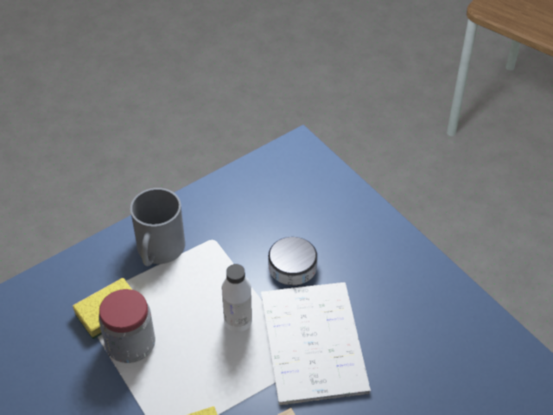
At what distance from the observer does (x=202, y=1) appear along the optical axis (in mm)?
3316

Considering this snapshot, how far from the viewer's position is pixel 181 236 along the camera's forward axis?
162.9 centimetres

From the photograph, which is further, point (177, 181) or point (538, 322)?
point (177, 181)

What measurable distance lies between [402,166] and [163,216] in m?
1.267

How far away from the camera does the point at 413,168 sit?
278.8 cm

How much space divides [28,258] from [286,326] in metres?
1.234

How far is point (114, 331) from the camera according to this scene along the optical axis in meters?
1.443

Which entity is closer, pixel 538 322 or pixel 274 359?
pixel 274 359

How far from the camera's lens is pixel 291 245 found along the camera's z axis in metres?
1.624

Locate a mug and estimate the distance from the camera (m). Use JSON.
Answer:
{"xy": [159, 236], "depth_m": 1.584}

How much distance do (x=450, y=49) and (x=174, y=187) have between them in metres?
1.073

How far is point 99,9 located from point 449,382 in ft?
7.292

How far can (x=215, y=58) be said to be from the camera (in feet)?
10.217

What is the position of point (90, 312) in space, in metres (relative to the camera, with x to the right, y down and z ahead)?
(-0.304, 0.171, 1.541)

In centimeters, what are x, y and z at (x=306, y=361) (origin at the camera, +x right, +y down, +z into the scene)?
(4.7, 24.5, 150.0)

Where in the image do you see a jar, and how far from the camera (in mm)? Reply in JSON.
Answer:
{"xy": [126, 326], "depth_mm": 1435}

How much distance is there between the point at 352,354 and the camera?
151.0cm

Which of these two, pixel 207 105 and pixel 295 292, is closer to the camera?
pixel 295 292

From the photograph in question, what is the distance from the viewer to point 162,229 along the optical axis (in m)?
1.572
